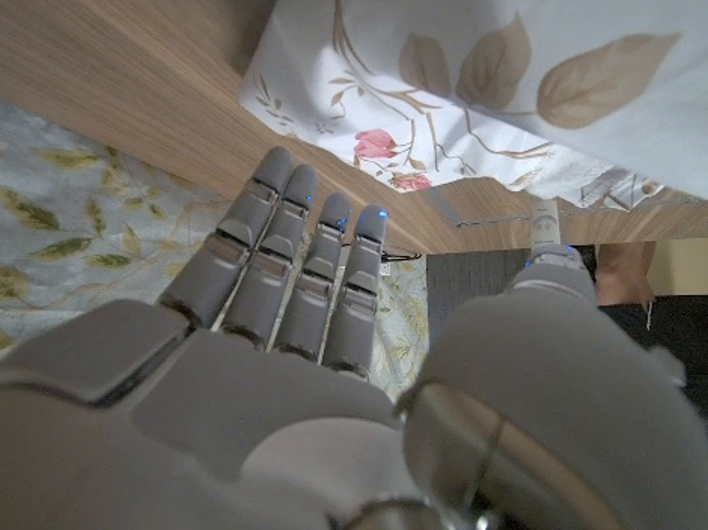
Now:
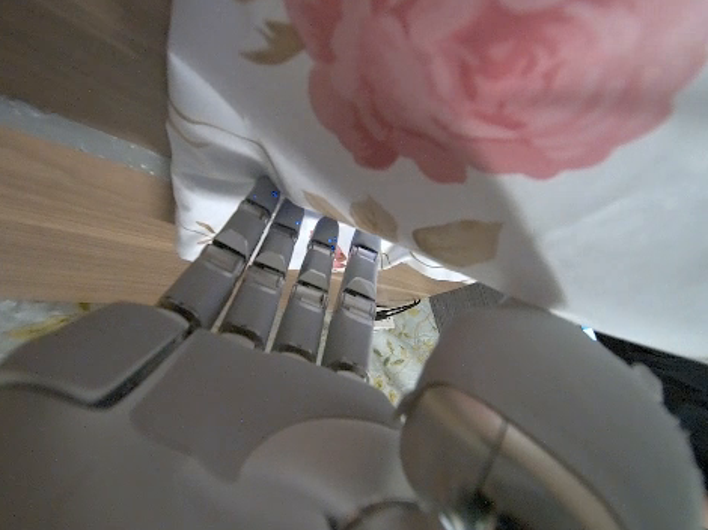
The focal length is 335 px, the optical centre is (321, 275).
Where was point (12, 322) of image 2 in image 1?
[41, 142]
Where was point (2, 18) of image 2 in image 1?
out of view
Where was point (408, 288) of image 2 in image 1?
[414, 234]
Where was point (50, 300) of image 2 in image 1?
[79, 131]
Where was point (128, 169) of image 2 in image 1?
out of view
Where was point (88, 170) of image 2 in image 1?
out of view
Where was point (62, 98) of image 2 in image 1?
out of view
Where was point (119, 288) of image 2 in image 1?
[153, 139]
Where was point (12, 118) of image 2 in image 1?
out of view
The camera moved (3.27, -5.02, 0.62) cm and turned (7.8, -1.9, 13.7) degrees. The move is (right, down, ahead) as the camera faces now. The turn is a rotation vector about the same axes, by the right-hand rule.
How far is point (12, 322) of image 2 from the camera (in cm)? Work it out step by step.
In image 1: (41, 142)
Lens distortion: small, but non-square pixels can throw off triangulation
Estimated depth ≈ 32.2 cm
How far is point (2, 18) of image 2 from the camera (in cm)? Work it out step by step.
In image 1: out of view, so can't triangulate
Estimated depth ≈ 10.8 cm
